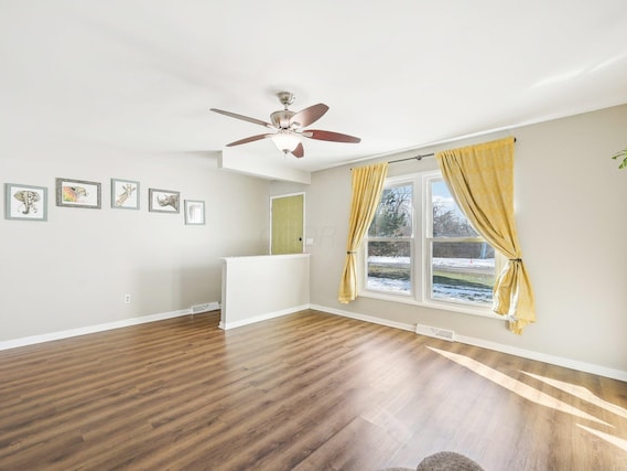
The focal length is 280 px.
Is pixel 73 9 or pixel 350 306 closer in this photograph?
pixel 73 9

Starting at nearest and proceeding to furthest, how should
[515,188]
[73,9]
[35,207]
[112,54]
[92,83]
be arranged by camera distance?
[73,9] → [112,54] → [92,83] → [515,188] → [35,207]

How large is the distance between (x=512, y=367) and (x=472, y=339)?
24.4 inches

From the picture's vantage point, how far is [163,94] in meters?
2.59

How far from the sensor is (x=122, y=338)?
390 cm

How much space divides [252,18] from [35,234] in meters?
4.03

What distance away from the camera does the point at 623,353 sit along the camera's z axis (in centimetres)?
250

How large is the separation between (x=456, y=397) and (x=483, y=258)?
1.80 meters

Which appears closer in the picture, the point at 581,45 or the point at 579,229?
the point at 581,45

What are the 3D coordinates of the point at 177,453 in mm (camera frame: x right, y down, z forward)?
(-822, 1337, 1787)

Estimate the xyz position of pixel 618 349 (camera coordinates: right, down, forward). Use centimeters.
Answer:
(288, 107, 252)

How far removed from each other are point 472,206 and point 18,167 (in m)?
5.60

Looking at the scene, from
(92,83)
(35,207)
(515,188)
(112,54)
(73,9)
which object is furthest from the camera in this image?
(35,207)

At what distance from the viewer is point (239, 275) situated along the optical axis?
4326 mm

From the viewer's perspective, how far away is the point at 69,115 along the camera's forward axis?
10.1 ft

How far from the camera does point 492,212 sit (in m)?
3.20

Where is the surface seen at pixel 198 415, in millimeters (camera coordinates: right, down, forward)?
(-844, 1338, 2164)

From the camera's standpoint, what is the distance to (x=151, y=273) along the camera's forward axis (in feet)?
15.4

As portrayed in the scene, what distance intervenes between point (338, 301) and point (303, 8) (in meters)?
4.10

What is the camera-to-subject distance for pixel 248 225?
589 cm

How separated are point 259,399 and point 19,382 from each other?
2279 mm

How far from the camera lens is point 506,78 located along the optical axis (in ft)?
7.16

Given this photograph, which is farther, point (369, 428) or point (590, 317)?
point (590, 317)
